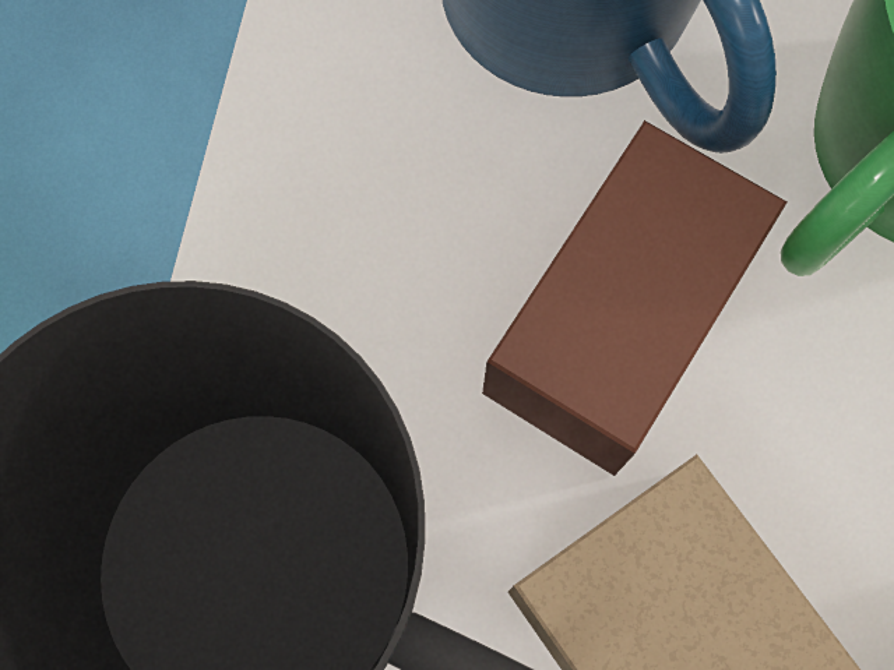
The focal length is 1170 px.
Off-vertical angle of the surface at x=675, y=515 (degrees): 90 deg
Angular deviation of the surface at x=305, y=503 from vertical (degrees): 90 deg
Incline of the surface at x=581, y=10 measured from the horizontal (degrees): 88 deg
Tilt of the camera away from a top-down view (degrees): 15 deg
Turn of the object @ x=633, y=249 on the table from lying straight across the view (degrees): 57 deg
